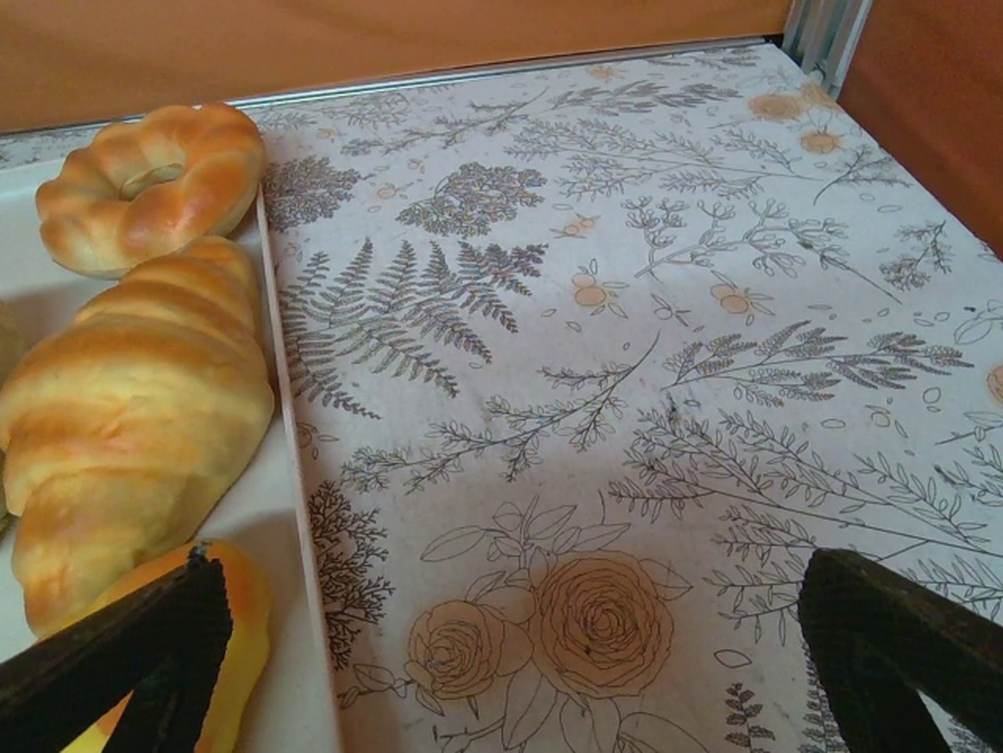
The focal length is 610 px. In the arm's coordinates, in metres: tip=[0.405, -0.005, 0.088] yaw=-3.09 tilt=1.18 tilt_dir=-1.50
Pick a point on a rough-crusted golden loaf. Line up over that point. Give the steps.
Rough-crusted golden loaf: at (137, 411)
Where the gripper would land: (525, 710)
Error right in the image ≈ -0.106 m
Error up in the image ≈ 0.066 m
Image right, in the arm's axes = (cos(yaw), sin(yaw)) = (cos(-3.09), sin(-3.09)) = (-0.999, -0.052)
Image up, in the arm's axes = (-sin(yaw), cos(yaw)) = (0.052, -0.999)
Move = error right * image right + error up * image up = -0.106 * (-0.999, -0.052) + 0.066 * (0.052, -0.999) = (0.109, -0.060) m
Target = tip + move = (0.405, -0.005) + (0.109, -0.060) = (0.514, -0.065) m
Length of the move = sqrt(0.109^2 + (-0.060)^2) = 0.124 m
Lined up before the move (within 0.02 m)? 0.124 >= 0.02, so no
